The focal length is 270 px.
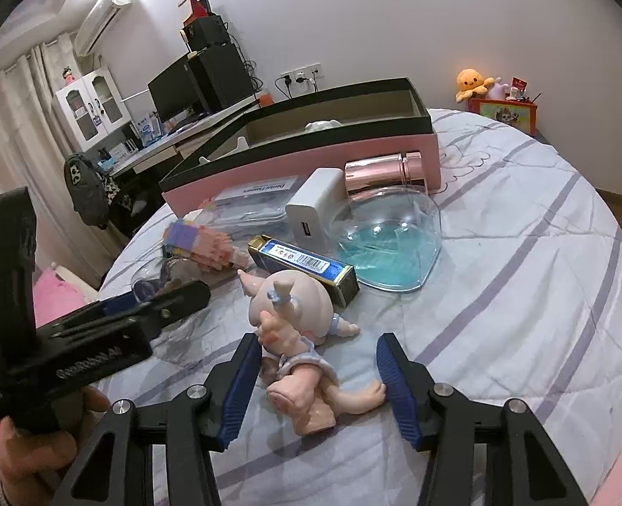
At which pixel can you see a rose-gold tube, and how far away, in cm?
[384, 175], 15.8 cm

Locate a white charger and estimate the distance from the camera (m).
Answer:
[314, 210], 0.160 m

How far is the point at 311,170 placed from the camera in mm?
207

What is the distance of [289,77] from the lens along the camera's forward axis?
128.0 centimetres

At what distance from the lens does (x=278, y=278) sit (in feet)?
0.384

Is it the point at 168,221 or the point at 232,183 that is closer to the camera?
the point at 232,183

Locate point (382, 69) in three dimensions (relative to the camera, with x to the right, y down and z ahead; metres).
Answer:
(0.351, -0.931, 1.091)

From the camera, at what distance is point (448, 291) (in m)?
0.122

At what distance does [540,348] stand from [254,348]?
0.412 ft

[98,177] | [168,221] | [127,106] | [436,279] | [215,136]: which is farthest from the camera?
[127,106]

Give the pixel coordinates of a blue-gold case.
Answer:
(305, 266)

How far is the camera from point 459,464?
4.0 cm

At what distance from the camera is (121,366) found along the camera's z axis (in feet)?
0.285

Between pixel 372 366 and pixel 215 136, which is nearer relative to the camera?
pixel 372 366

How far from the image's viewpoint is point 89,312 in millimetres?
140

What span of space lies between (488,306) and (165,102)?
204.6cm

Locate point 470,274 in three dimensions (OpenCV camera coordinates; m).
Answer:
(0.084, 0.010, 0.124)

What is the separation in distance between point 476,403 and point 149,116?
2.537 m

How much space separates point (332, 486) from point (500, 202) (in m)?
0.196

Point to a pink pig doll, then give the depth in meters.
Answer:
(297, 323), 0.101 meters

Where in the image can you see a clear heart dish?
[388,244]

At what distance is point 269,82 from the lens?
53.00 inches
